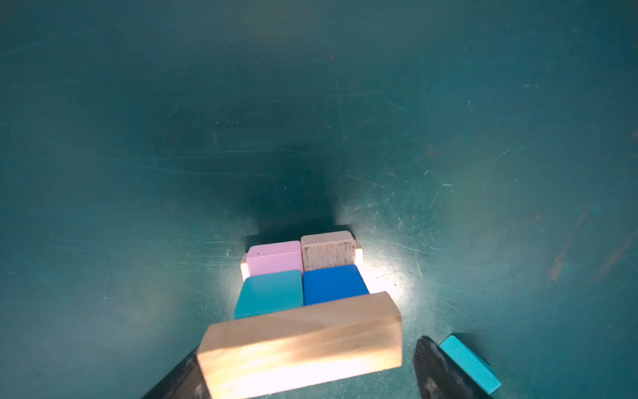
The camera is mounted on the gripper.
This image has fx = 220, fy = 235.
offset to the wooden bar @ (x=301, y=345), gripper frame	Left 4 millimeters, up 12 millimeters and back 7 millimeters
